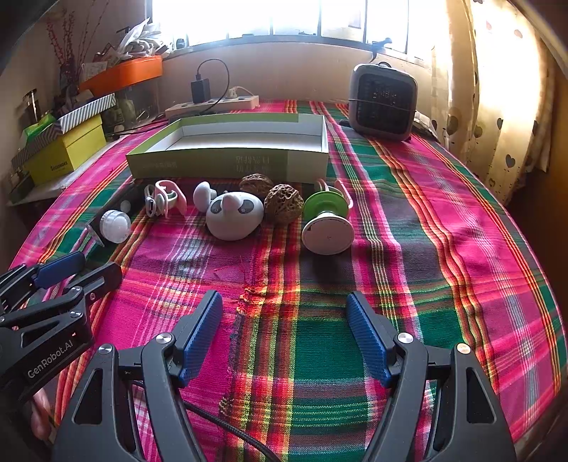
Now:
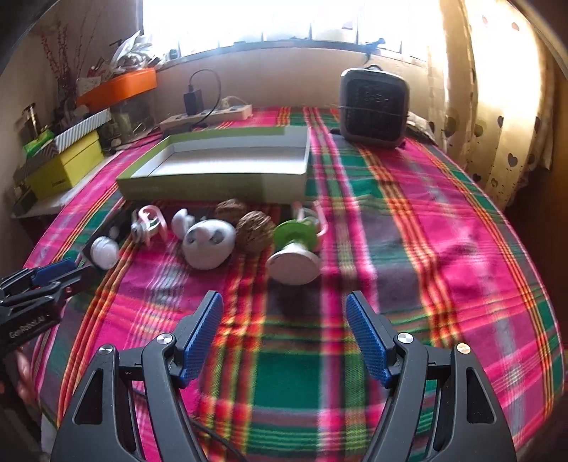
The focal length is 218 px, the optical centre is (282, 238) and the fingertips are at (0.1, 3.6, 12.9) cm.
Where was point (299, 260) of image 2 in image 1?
[338, 225]
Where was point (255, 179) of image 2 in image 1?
[278, 156]
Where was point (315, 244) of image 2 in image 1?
[346, 215]
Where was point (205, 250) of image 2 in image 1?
[233, 220]
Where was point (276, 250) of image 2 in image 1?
[310, 218]
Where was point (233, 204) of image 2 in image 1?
[259, 178]
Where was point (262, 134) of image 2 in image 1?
[276, 120]
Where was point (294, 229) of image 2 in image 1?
[326, 199]
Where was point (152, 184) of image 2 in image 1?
[167, 160]
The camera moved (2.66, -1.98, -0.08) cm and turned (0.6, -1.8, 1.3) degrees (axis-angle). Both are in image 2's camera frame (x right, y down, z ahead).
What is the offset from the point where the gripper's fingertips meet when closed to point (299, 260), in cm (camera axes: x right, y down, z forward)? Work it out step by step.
In image 1: (338, 225)
Lens distortion: small
Corrected for the turn = (338, 225) rotated by (-0.6, 1.8, -1.3) degrees = (345, 226)
Disparity in x = 345 - 299 = 46 px
Pixels from centre = 345 - 282 = 63 px
Depth = (focal length × move right - pixels from centre × move ahead) / disparity = (218 × 2.66 - 63 × (-0.08)) / 46 = (579.88 - (-5.04)) / 46 = 584.92 / 46 = 12.7 cm
Right of the camera = (x - centre x) × depth / focal length = (299 - 282) × 12.7 / 218 = 1.0 cm
Down from the camera = (y - centre y) × depth / focal length = (260 - 238) × 12.7 / 218 = 1.3 cm
From the fingertips = (right, down, depth) - fingertips = (1.0, 1.3, 12.7) - (0.1, 3.6, 12.9) = (0.9, -2.3, -0.2) cm
Between the fingers? no
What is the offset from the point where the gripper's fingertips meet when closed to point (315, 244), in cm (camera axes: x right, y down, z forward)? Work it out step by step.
In image 1: (346, 215)
Lens distortion: small
Corrected for the turn = (346, 215) rotated by (-0.6, 1.8, -1.3) degrees = (353, 216)
Disparity in x = 353 - 315 = 38 px
Pixels from centre = 353 - 282 = 71 px
Depth = (focal length × move right - pixels from centre × move ahead) / disparity = (218 × 2.66 - 71 × (-0.08)) / 38 = (579.88 - (-5.68)) / 38 = 585.56 / 38 = 15.4 cm
Right of the camera = (x - centre x) × depth / focal length = (315 - 282) × 15.4 / 218 = 2.3 cm
Down from the camera = (y - centre y) × depth / focal length = (244 - 238) × 15.4 / 218 = 0.4 cm
From the fingertips = (right, down, depth) - fingertips = (2.3, 0.4, 15.4) - (0.1, 3.6, 12.9) = (2.2, -3.2, 2.5) cm
Between the fingers? no
